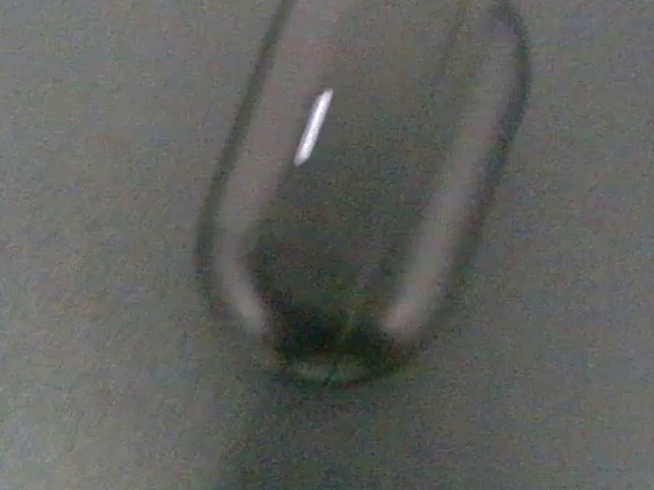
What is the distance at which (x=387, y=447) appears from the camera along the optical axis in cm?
11.1

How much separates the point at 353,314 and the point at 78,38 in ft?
0.217

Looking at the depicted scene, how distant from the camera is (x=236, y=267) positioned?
4.20 inches

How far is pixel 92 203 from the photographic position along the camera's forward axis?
0.373ft

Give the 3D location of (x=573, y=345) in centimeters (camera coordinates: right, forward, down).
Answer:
(4.1, 11.3, 1.7)

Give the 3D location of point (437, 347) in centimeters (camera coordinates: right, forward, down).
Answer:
(1.8, 11.2, 1.7)

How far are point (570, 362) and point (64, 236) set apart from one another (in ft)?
0.287

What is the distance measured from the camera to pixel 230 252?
10.7 cm

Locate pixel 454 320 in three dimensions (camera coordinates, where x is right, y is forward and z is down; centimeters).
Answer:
(2.1, 11.3, 1.3)

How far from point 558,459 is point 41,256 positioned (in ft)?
0.306

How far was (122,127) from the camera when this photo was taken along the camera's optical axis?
115 mm

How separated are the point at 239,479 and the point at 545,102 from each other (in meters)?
0.082

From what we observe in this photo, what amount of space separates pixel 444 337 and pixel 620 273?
0.104ft

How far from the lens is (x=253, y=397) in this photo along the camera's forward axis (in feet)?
0.365

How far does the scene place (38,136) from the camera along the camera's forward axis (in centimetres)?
11.5

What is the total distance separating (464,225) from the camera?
109 mm

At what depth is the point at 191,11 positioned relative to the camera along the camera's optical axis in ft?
0.385

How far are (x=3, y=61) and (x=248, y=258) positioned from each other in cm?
5.5
